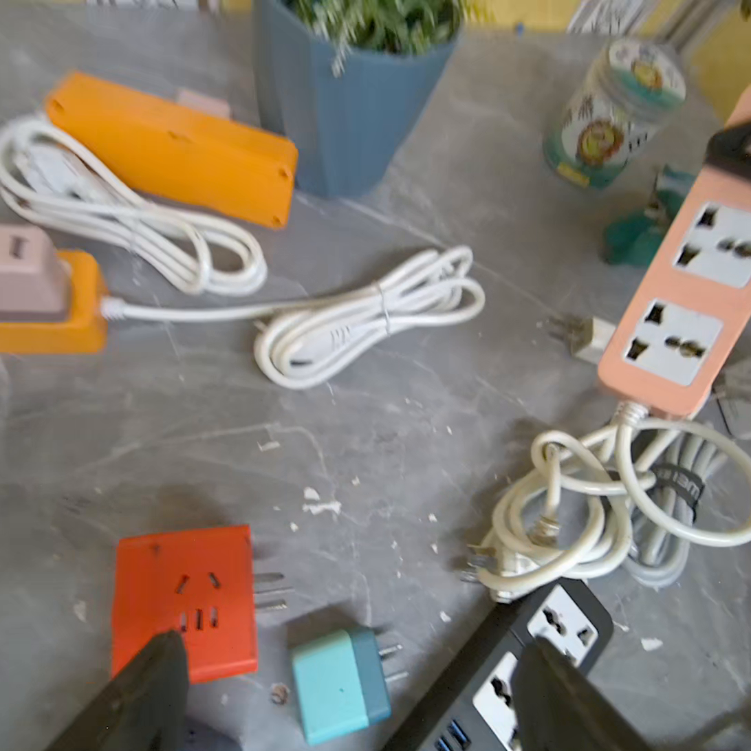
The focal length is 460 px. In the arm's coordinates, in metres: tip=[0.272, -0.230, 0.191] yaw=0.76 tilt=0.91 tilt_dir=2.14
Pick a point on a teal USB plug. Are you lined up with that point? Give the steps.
Teal USB plug: pixel (341, 677)
Where the gripper would land if lowered straight down: (267, 636)
Error right in the picture ≈ 0.036 m
Error up in the picture ≈ -0.017 m
Picture right, in the arm's axes = (cos(yaw), sin(yaw)) = (cos(0.76), sin(0.76)) = (0.725, 0.689)
Picture up, in the arm's axes = (-sin(yaw), cos(yaw)) = (-0.689, 0.725)
Move = error right × picture right + error up × picture up = 0.036 × (0.725, 0.689) + (-0.017) × (-0.689, 0.725) = (0.038, 0.012) m
Goal = tip + move = (0.272, -0.230) + (0.038, 0.012) = (0.310, -0.218) m
Distance to move = √(0.038² + 0.012²) = 0.040 m
Lined up (within 0.02 m)? 0.040 ≥ 0.02, so no
